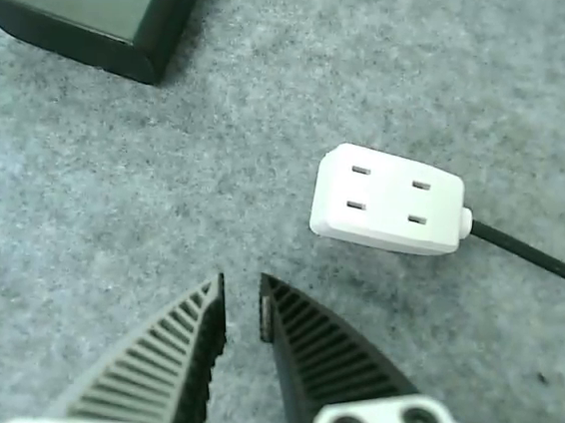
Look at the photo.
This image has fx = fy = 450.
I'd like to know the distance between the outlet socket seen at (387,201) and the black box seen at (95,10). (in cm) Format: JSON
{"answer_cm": 11.7}
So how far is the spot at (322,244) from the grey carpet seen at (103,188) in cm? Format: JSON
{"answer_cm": 8.3}
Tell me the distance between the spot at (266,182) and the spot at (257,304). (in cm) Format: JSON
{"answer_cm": 4.5}
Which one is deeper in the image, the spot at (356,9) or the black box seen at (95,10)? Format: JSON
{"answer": "spot at (356,9)"}
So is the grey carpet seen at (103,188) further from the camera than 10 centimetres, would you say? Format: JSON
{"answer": true}
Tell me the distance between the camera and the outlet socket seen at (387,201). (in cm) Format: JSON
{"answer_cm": 15.0}
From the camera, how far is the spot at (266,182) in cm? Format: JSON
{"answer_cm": 17.0}
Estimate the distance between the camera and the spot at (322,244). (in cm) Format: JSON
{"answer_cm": 16.6}
